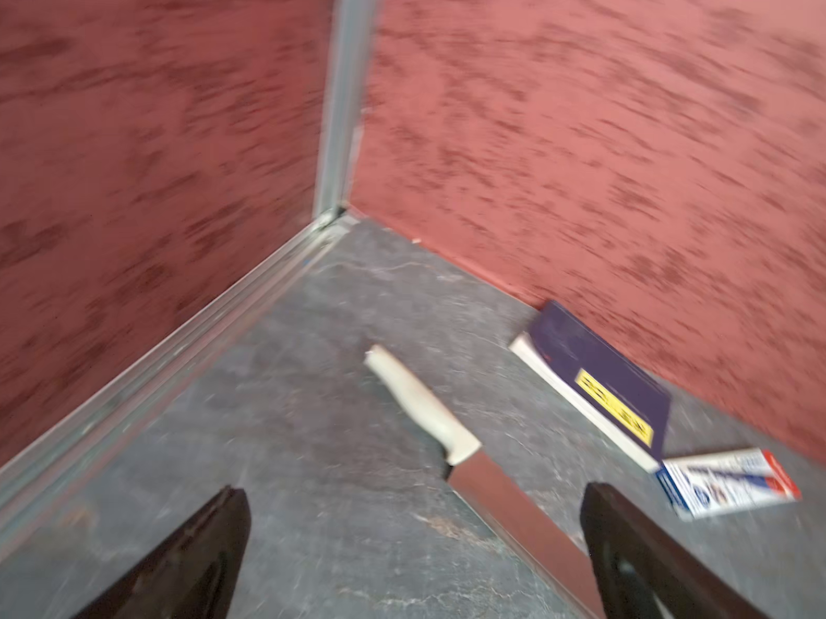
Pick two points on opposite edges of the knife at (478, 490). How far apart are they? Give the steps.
Actual size ≈ 4.4 cm
Edges: (466, 502), (501, 469)
Size in the image = sqrt((501 - 466)^2 + (502 - 469)^2) = 48 px
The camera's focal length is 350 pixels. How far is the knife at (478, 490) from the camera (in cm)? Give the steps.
Depth = focal length * actual size / size in the image = 350 * 4.4 / 48 = 32.1 cm
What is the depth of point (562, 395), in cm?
39.5
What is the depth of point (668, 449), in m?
0.391
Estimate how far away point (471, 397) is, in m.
0.359
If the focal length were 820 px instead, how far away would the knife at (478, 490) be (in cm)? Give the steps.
Depth = focal length * actual size / size in the image = 820 * 4.4 / 48 = 75.2 cm
